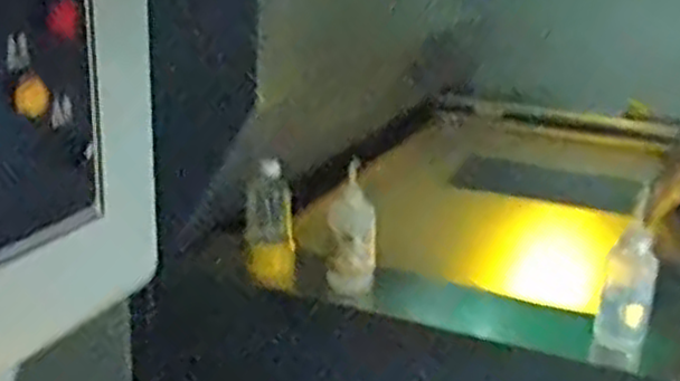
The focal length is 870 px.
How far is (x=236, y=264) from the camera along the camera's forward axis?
151.2 cm

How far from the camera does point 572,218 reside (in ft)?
7.62

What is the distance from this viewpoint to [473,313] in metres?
1.36

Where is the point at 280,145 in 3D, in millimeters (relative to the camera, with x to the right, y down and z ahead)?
(-95, -71, 1387)

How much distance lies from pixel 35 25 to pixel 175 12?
29.89 inches

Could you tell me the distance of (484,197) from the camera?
239.3 cm

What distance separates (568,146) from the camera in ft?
8.70

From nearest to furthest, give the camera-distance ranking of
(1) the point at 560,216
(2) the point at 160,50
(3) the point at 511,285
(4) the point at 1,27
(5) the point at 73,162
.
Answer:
1. (4) the point at 1,27
2. (5) the point at 73,162
3. (2) the point at 160,50
4. (1) the point at 560,216
5. (3) the point at 511,285

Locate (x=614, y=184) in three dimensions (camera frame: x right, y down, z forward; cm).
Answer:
(86.8, -1.7, 274.2)

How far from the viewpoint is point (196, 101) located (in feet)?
4.63

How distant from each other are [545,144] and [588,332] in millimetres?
1360

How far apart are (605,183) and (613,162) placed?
0.468ft

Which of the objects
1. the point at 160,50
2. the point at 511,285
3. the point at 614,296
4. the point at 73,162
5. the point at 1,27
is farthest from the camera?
the point at 511,285

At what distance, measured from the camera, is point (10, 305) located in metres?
1.02

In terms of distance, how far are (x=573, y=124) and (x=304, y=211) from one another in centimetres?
159.7

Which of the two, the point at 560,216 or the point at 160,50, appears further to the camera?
the point at 560,216

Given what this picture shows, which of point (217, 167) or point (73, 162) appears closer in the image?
point (73, 162)

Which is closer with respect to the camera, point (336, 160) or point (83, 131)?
point (83, 131)

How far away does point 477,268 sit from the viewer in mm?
2681

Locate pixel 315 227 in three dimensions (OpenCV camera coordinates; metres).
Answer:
(-0.039, 0.061, 1.431)

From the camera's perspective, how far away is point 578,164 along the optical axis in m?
2.61

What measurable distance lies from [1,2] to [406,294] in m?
0.88

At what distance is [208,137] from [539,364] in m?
0.64
